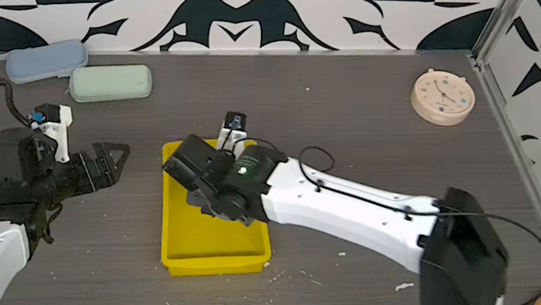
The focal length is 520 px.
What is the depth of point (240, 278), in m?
0.89
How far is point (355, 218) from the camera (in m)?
0.53
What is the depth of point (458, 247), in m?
0.54
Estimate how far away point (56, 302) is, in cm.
87.9
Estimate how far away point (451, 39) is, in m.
1.23
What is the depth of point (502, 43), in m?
1.21
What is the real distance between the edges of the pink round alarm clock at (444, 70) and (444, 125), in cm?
13.4
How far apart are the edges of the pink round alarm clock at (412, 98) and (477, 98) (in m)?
0.14
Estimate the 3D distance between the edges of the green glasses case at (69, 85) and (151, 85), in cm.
18.2
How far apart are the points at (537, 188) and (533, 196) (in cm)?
3.6
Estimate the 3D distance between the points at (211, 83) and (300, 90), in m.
0.20
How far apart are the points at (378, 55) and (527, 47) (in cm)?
30.9
